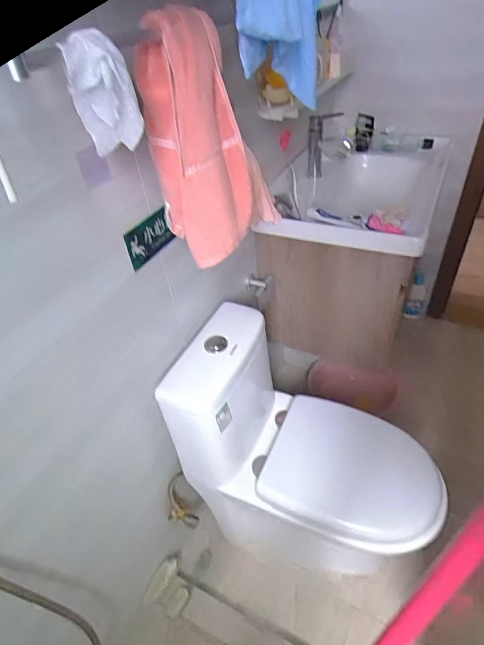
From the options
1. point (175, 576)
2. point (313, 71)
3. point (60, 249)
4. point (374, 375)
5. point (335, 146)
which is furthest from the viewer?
point (374, 375)

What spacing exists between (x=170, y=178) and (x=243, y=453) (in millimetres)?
767

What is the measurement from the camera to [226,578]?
1.165 meters

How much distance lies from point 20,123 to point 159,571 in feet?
3.824

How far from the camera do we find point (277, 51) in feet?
1.989

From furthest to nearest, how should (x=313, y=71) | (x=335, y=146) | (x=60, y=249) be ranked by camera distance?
1. (x=335, y=146)
2. (x=313, y=71)
3. (x=60, y=249)

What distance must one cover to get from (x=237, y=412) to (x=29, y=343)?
59.7 cm

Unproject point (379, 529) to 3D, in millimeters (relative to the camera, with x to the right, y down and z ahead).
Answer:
(303, 456, 863)

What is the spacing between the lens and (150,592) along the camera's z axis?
3.614 feet

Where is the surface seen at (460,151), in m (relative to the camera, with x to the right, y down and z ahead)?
(0.802, -0.627, 1.436)

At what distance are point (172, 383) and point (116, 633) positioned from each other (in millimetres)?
755

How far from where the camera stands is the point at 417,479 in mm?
929

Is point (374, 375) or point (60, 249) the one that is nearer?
point (60, 249)

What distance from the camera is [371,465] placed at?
38.32 inches

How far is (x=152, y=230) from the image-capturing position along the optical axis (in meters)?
0.765

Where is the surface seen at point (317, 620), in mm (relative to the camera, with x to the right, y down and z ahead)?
(207, 823, 1079)

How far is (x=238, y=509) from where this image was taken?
1134 millimetres

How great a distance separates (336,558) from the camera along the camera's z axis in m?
1.179

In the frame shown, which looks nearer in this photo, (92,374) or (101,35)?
(101,35)

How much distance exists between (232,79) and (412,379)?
52.70 inches

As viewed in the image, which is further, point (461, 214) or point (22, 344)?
point (461, 214)

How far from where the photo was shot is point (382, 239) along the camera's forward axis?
99.8cm

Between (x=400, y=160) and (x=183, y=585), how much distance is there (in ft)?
5.225
